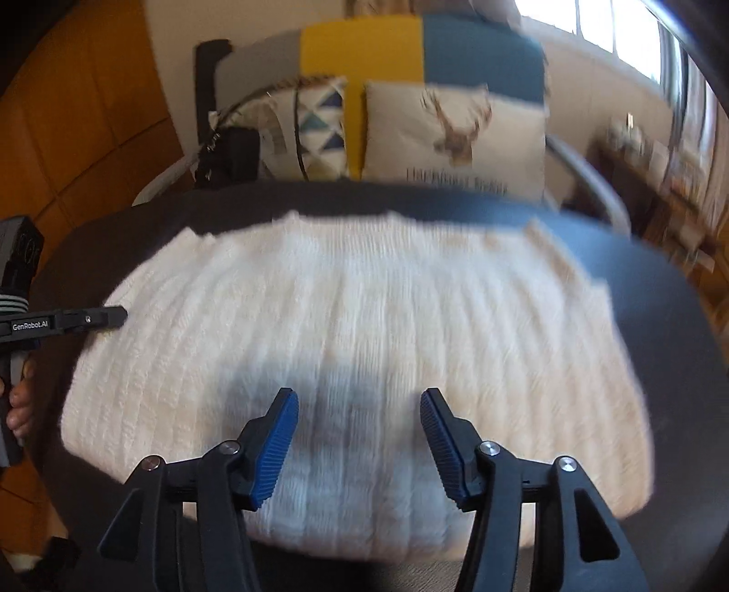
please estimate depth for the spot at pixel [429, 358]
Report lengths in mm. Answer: 152 millimeters.
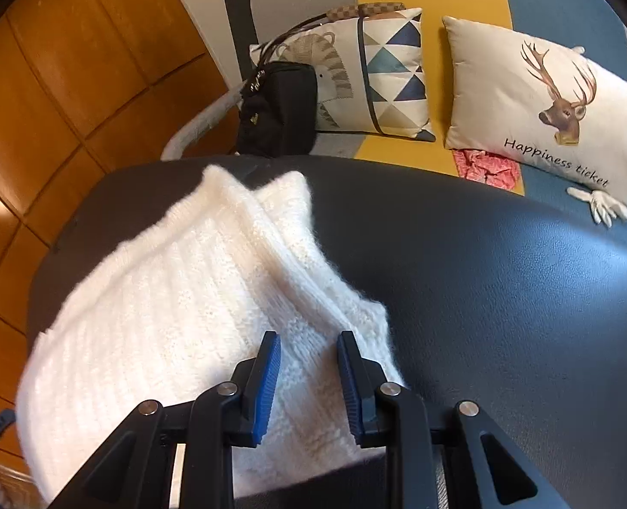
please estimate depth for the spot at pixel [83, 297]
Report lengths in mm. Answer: 196 millimeters.
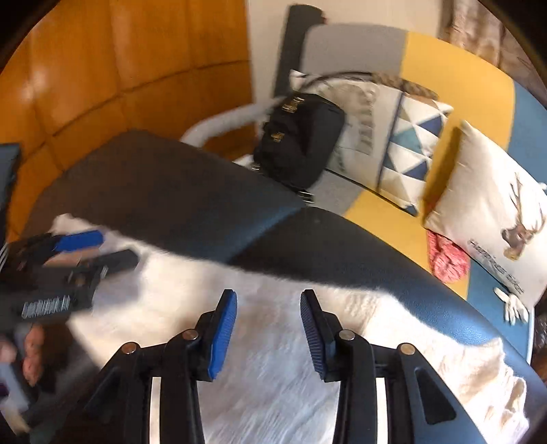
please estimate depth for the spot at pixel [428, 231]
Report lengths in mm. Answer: 431 millimeters.
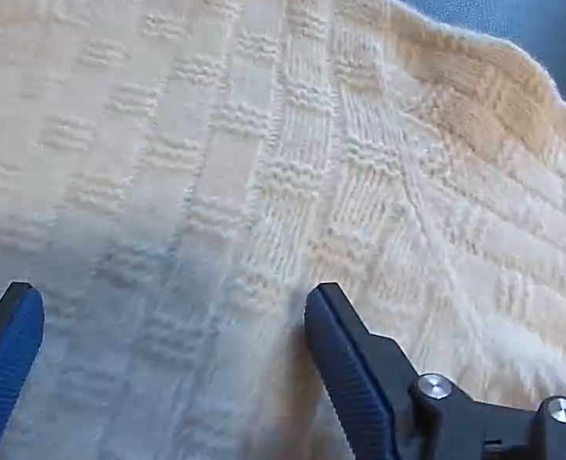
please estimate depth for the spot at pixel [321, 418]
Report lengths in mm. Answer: 115 millimeters.
